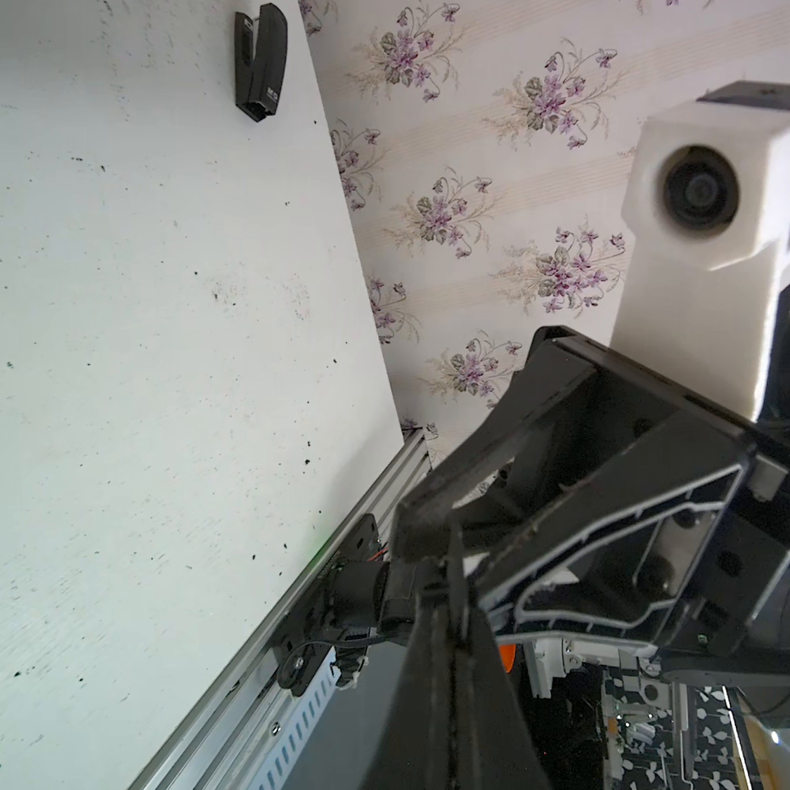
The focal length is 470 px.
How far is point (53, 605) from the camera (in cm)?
28.3
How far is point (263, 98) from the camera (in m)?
0.476
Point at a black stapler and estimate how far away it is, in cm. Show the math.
Location: (262, 64)
Opposite edges: (235, 62), (286, 62)
Apparent size = 286 − 235 = 51 px
True size ≈ 5.2 cm
Depth = focal length × true size / apparent size = 470 × 5.2 / 51 = 47.9 cm
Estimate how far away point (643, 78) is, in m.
0.607
